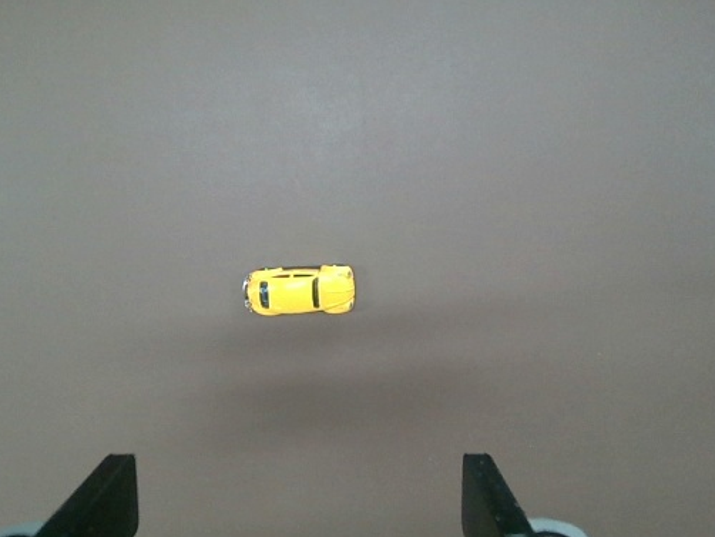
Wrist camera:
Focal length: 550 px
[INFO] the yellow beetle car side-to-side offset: left: 47 mm
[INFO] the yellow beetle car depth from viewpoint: 526 mm
